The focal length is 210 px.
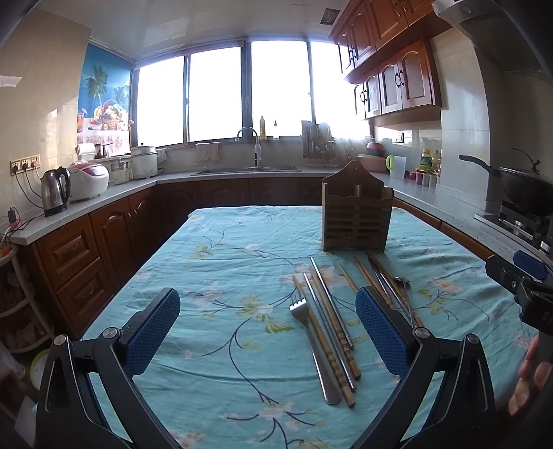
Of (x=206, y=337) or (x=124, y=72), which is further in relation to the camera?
(x=124, y=72)

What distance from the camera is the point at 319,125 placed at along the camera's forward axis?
65.06 inches

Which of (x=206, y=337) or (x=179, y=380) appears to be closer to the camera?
(x=179, y=380)

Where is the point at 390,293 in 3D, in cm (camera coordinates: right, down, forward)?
(19.4, 10.4, 28.3)

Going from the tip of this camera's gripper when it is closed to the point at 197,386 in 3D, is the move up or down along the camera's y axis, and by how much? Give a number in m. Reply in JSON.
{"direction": "down", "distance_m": 0.121}

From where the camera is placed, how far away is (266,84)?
1.830 meters

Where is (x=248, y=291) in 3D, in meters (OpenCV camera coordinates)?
(-0.027, 0.098, 0.313)

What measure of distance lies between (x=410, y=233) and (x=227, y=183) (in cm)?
120.2

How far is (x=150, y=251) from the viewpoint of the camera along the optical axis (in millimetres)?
1370

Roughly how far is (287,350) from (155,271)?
282mm

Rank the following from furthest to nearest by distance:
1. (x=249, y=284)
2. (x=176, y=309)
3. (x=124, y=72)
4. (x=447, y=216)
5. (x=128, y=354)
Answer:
1. (x=124, y=72)
2. (x=447, y=216)
3. (x=249, y=284)
4. (x=176, y=309)
5. (x=128, y=354)

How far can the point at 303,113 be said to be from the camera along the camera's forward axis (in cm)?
191.4

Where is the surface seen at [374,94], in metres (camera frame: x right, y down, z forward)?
(0.860, -1.054, 1.296)

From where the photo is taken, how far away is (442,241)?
426mm

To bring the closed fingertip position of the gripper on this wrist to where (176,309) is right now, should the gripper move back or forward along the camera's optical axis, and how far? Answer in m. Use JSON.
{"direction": "back", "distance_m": 0.033}

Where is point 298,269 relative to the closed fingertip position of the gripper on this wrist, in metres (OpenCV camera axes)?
(0.057, 0.041, 0.238)

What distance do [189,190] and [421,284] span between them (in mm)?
1474

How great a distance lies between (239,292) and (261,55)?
2.369 m

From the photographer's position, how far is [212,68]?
176.6cm

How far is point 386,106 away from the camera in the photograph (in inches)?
45.79

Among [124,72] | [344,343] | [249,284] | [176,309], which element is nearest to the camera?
[176,309]

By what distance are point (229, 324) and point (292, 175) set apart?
128.2cm

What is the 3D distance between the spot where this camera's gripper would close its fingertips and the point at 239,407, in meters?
0.130

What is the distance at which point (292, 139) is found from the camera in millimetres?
1847

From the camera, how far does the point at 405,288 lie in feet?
0.930

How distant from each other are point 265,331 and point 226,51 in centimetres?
252.5

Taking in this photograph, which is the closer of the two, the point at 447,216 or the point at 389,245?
the point at 389,245
